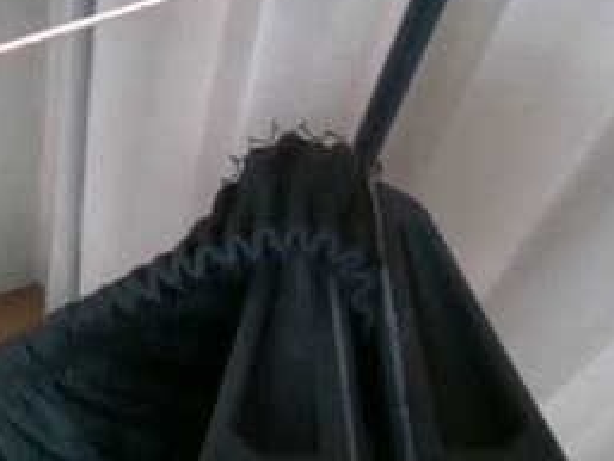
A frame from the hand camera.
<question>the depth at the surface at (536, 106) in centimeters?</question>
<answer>The depth is 68.0 cm.</answer>
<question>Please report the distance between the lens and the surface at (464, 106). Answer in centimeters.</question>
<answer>Looks like 66.5 cm.</answer>
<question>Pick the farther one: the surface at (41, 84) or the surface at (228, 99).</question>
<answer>The farther one is the surface at (41, 84).</answer>
